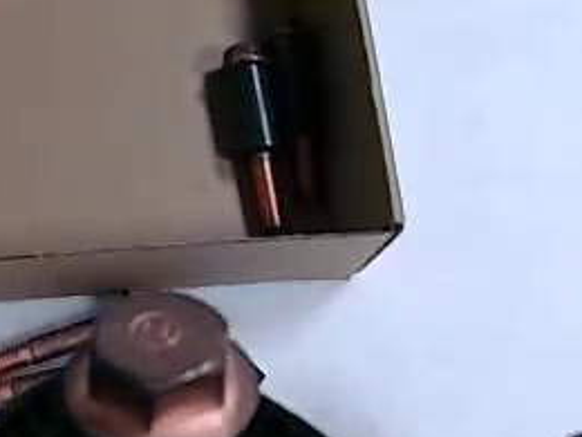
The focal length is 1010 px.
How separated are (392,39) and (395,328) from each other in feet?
0.43

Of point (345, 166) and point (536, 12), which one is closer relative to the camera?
point (345, 166)

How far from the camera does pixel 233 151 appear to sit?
40.0 centimetres

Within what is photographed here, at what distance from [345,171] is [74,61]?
11.7cm

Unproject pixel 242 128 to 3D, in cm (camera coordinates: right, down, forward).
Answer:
(-1.9, -3.5, 39.7)

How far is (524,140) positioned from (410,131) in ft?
0.17

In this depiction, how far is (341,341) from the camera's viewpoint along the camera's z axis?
38.4 cm

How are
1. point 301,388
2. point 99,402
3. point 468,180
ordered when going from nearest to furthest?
1. point 99,402
2. point 301,388
3. point 468,180

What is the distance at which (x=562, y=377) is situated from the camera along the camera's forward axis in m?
0.40

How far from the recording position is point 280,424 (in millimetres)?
118

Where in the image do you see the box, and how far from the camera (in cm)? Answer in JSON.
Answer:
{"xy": [162, 52], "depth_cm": 41.2}

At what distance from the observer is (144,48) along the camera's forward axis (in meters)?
0.41

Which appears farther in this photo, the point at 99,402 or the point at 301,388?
the point at 301,388

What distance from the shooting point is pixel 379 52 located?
442mm

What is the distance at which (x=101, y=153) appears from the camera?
1.273ft

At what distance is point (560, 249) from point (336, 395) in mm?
117

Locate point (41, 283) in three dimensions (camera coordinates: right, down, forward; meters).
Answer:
(-0.085, 0.022, 0.340)

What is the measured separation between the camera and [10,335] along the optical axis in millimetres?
353

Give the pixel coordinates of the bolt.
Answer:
[146, 366]
